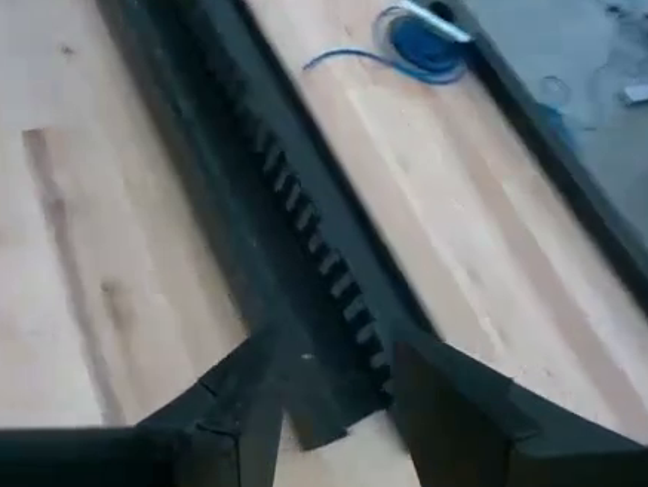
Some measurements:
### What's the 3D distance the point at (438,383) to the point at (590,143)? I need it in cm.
216.2cm

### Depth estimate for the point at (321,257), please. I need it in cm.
25.5cm

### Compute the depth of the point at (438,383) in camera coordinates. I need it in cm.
8.0cm

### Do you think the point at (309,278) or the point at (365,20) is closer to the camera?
The point at (309,278)

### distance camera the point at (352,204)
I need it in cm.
30.3cm

